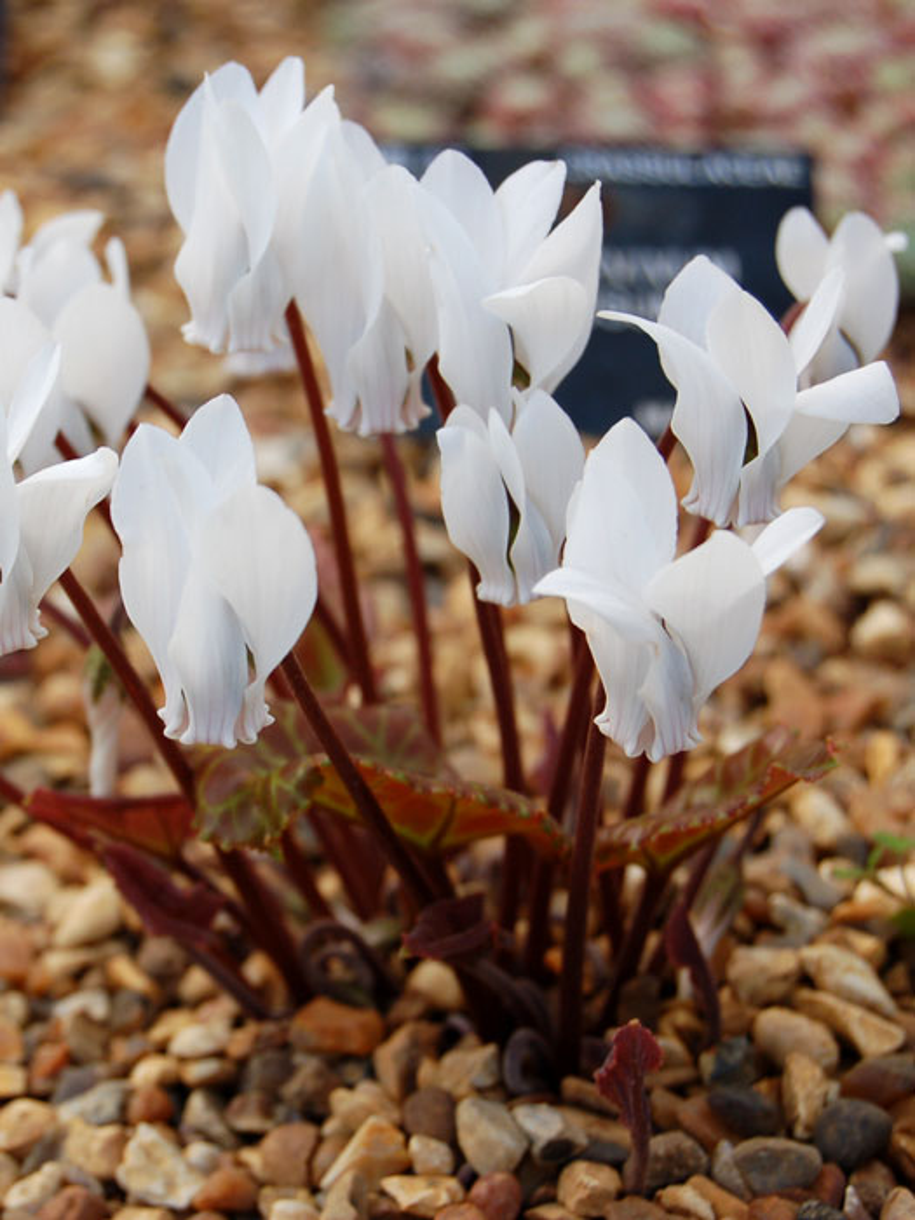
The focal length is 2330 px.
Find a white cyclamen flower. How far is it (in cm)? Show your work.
Location: (210, 572)
Endpoints: (196, 412), (234, 743)
Size in the image = √((234 - 196)² + (743 - 412)²) = 333 px
Real size ≈ 2.1 cm
Depth = focal length · real size / size in the image = 2330 · 2.1 / 333 = 14.7 cm
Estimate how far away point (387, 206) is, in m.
0.158
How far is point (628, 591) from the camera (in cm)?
14.4
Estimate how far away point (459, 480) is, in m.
0.149
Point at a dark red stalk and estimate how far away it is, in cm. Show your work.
Location: (335, 508)
Endpoints: (293, 302), (370, 699)
Size in the image = √((370 - 293)² + (699 - 302)²) = 404 px
Real size ≈ 3.2 cm
Depth = focal length · real size / size in the image = 2330 · 3.2 / 404 = 18.5 cm
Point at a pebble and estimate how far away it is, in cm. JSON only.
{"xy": [853, 1022], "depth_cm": 18.6}
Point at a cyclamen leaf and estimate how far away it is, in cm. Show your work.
Location: (713, 804)
Endpoints: (596, 868), (826, 745)
Size in the image = √((826 - 596)² + (868 - 745)²) = 261 px
Real size ≈ 1.9 cm
Depth = focal length · real size / size in the image = 2330 · 1.9 / 261 = 17.0 cm
